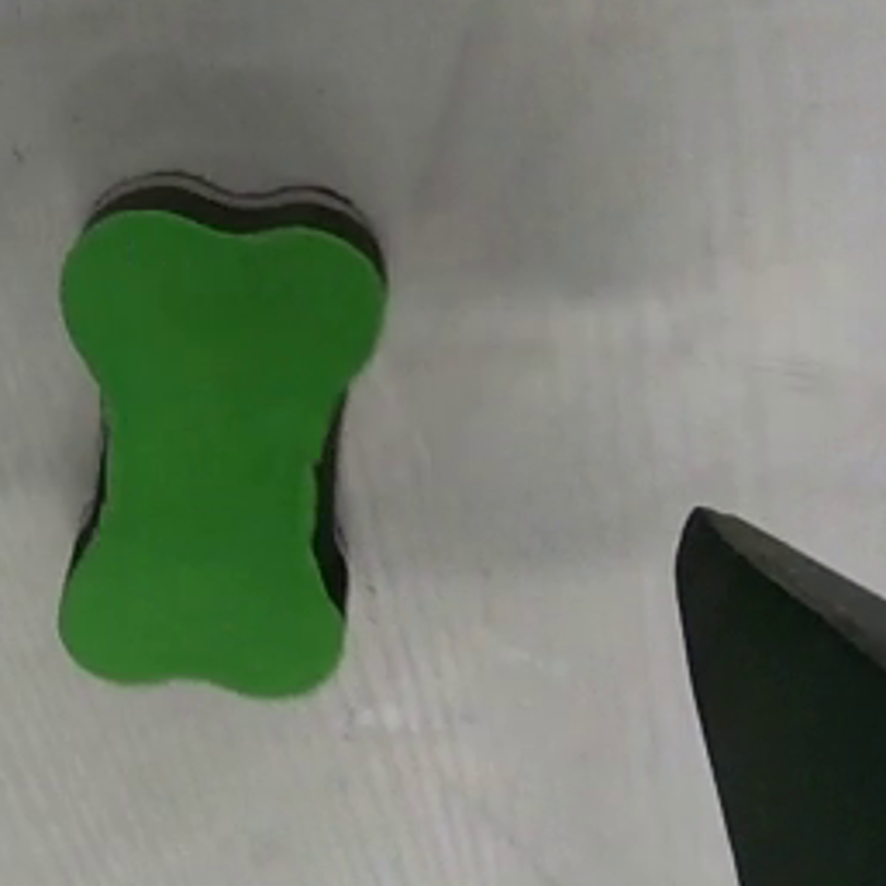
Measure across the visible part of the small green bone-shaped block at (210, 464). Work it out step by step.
Physical size ≈ 7.3 cm
Edges: (194, 679), (231, 195)
Size in pixels = √((231 − 194)² + (679 − 195)²) = 485 px
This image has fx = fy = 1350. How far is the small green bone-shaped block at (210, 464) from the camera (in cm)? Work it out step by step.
Distance from the camera = focal length × physical size / size in pixels = 1350 × 7.3 / 485 = 20.3 cm
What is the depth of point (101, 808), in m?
0.242
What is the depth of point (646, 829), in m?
0.238
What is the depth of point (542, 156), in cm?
18.7
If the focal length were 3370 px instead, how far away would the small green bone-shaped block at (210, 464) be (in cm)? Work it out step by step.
Distance from the camera = focal length × physical size / size in pixels = 3370 × 7.3 / 485 = 50.7 cm
